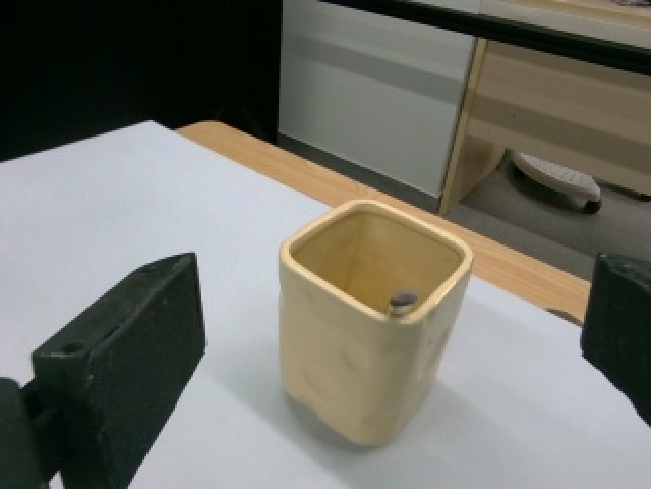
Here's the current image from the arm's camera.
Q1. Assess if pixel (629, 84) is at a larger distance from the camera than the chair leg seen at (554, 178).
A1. No

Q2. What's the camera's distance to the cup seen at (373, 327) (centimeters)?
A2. 19.0 centimeters

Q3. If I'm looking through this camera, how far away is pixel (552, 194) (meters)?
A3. 1.834 meters

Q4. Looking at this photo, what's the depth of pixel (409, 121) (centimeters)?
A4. 152.1 centimeters

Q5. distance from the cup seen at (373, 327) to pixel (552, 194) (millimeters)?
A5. 1919 millimeters

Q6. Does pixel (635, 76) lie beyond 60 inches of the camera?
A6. No

